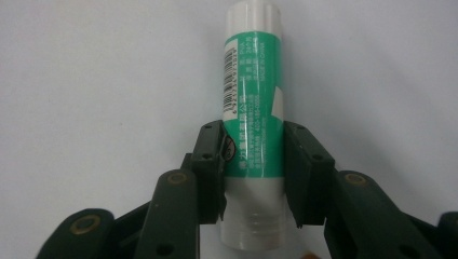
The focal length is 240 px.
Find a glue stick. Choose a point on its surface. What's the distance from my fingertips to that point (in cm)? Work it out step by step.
Where the fingertips would meet: pixel (247, 147), depth ≈ 11.2 cm
Glue stick: pixel (253, 218), depth ≈ 8.7 cm
Forward = object depth - fingertip depth = 8.7 - 11.2 = -2.5 cm
Right of the fingertips ≈ 0.0 cm
Down from the fingertips ≈ 2.5 cm
Straight-line distance = √(forward² + right² + down²) = √((-2.5)² + 0.0² + 2.5²) = 3.5 cm
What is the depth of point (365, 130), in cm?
11.3
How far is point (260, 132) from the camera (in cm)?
8.9
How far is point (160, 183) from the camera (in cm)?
6.9
